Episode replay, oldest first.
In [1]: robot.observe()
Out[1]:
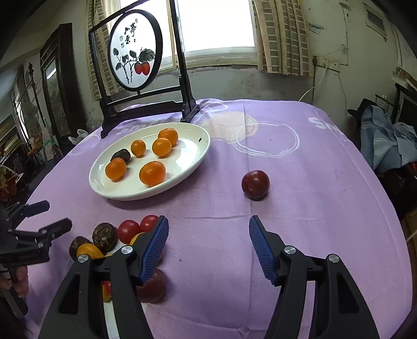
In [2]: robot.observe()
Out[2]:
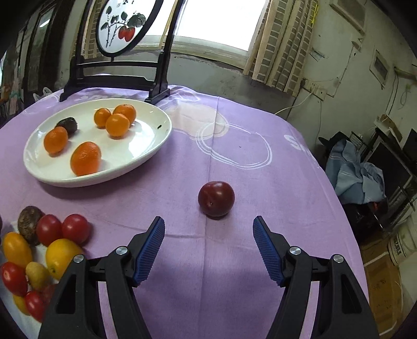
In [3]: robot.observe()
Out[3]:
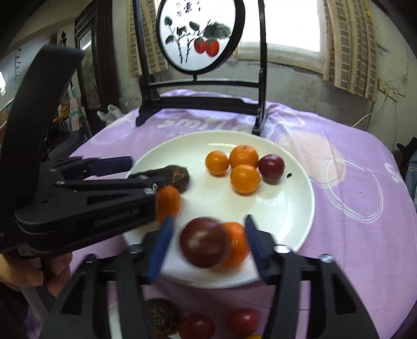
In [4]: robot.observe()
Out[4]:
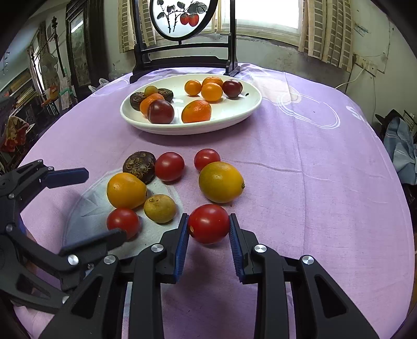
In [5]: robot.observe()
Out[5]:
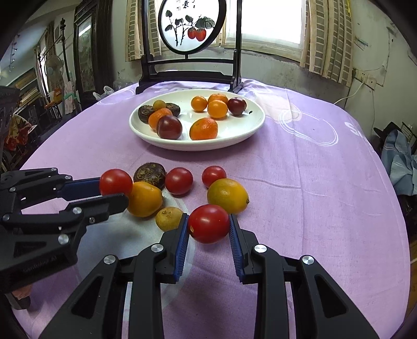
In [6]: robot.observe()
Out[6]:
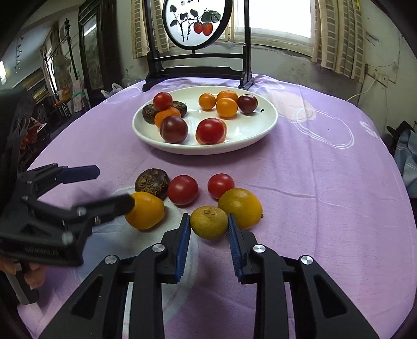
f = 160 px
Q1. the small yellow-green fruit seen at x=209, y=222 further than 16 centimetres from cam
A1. No.

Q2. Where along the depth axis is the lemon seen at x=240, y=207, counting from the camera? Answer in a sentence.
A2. The lemon seen at x=240, y=207 is at a depth of 13.1 centimetres.

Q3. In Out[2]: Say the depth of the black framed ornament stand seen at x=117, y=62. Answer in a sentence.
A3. The black framed ornament stand seen at x=117, y=62 sits 30.6 centimetres from the camera.

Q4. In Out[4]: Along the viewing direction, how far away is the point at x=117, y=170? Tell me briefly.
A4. The depth at the point at x=117, y=170 is 18.5 centimetres.

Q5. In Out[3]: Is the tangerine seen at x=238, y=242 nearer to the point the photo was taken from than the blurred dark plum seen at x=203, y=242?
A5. No.

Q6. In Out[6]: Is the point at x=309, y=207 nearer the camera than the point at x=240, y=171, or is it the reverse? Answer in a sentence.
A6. Measured from the camera, the closer of the point at x=309, y=207 and the point at x=240, y=171 is the point at x=309, y=207.

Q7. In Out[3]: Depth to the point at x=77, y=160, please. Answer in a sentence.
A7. The range from the camera to the point at x=77, y=160 is 12.9 centimetres.

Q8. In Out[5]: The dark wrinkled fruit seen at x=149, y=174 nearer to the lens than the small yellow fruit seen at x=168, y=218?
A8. No.

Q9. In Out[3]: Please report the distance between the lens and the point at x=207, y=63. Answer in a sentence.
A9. From the lens, the point at x=207, y=63 is about 29.1 centimetres away.

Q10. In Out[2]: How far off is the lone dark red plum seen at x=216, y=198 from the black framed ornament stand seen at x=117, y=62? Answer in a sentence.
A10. The real-world distance between the black framed ornament stand seen at x=117, y=62 and the lone dark red plum seen at x=216, y=198 is approximately 45.5 centimetres.

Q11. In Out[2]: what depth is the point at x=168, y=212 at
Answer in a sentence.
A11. The point at x=168, y=212 lies at roughly 16.2 centimetres from the camera.

